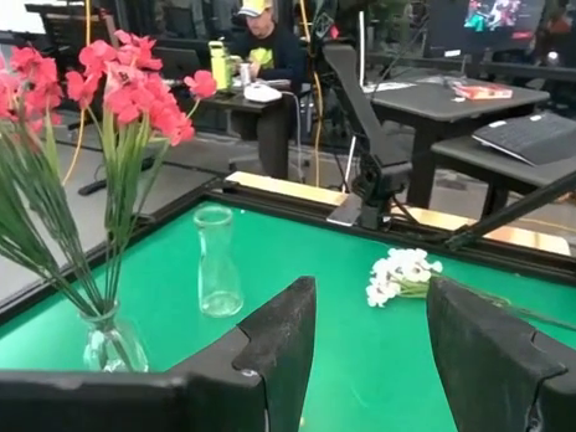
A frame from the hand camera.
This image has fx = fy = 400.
What advance is still needed to bring the fingertips level with the vase near column 219, row 281, in m? Round it. -> 0.37
How far sideways must you move the gripper to be aligned with the vase near column 219, row 281, in m? Round it. Positive means left. -> 0.15
